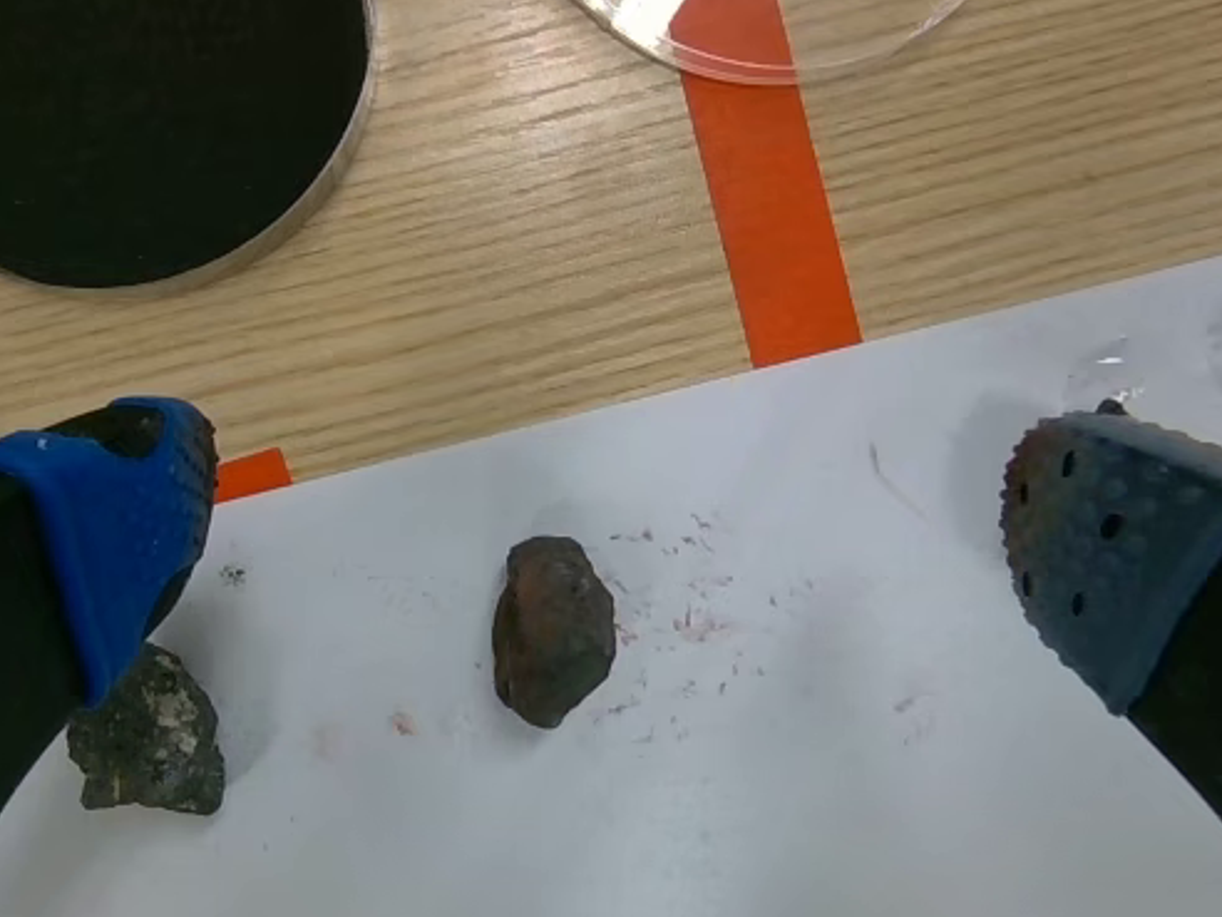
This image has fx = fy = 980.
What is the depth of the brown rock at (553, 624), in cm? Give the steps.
True span ≈ 3.0 cm
Edge pixels: (553, 538), (553, 726)
Span in the image = 726 − 538 = 188 px
Depth = focal length × true span ÷ span in the image = 980 × 3.0 ÷ 188 = 15.6 cm
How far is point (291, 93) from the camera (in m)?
0.162
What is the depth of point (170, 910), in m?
0.165
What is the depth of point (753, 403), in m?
0.171
